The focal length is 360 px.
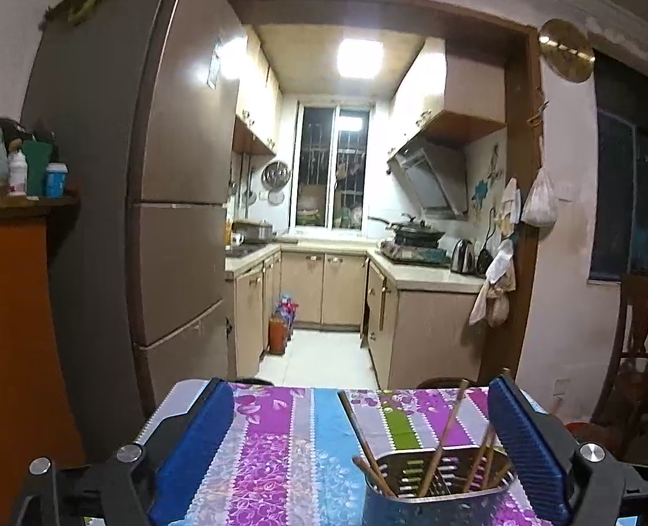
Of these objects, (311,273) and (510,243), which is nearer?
(510,243)

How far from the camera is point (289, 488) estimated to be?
41.7 cm

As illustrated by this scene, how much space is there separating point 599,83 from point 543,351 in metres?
1.536

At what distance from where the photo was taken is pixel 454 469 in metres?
0.316

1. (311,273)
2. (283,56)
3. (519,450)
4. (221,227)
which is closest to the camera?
(519,450)

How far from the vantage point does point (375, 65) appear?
8.397 feet

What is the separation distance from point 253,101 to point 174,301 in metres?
1.876

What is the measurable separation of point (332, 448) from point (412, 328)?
1296mm

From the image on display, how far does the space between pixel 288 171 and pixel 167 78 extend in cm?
280.9

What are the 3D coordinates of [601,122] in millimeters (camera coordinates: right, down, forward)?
(1457, -789, 1365)

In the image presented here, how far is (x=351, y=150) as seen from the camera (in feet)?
11.864

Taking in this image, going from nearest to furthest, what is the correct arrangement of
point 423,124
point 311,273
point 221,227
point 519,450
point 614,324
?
point 519,450
point 221,227
point 614,324
point 423,124
point 311,273

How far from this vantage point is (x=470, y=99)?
1579mm

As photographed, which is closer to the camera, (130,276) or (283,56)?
(130,276)

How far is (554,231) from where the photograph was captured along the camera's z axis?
136.8cm

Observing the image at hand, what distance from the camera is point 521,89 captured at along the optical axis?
138.2 centimetres

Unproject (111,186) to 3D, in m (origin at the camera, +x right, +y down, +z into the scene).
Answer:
(-0.525, -0.191, 0.747)

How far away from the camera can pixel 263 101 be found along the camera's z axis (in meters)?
2.622

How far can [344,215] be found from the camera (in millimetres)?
3716

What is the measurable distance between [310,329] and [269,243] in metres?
0.881

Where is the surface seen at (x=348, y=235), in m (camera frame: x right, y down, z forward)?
(0.249, -0.281, 3.685)

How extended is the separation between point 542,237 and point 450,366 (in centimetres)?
84.1
